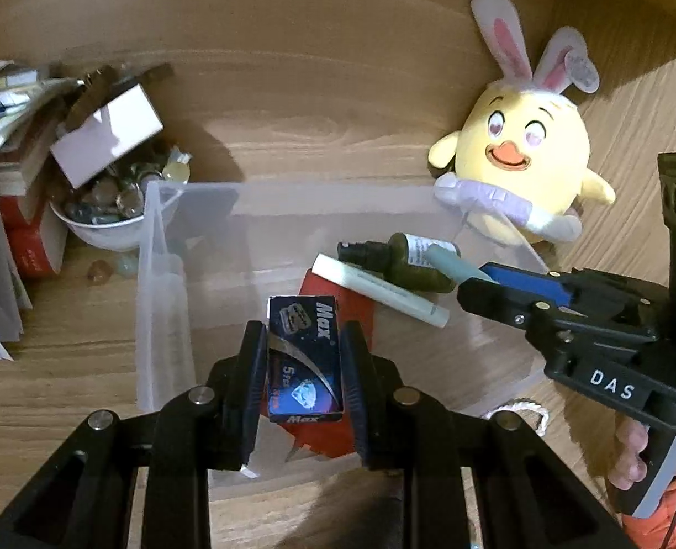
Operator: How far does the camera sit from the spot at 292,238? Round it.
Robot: 24 centimetres
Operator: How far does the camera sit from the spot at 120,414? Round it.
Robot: 15 centimetres
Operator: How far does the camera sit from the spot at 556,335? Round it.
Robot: 12 centimetres
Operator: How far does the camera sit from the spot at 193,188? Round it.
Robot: 18 centimetres
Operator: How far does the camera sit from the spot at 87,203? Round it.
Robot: 17 centimetres
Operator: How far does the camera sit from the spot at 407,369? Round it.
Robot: 22 centimetres
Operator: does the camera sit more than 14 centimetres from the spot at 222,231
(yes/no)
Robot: Yes
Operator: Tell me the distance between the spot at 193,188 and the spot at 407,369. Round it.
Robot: 18 centimetres
